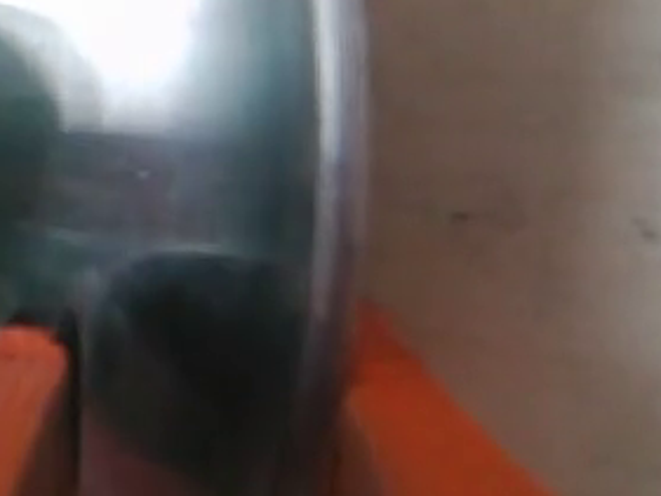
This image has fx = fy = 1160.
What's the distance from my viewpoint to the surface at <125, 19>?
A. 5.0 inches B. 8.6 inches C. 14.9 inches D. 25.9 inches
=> A. 5.0 inches
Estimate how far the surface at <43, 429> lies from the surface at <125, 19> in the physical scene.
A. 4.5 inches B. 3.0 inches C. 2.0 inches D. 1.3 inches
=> C. 2.0 inches
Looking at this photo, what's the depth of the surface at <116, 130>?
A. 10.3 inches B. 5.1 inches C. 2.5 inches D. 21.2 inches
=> B. 5.1 inches
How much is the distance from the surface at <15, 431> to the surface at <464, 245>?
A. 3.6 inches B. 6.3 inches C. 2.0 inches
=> C. 2.0 inches
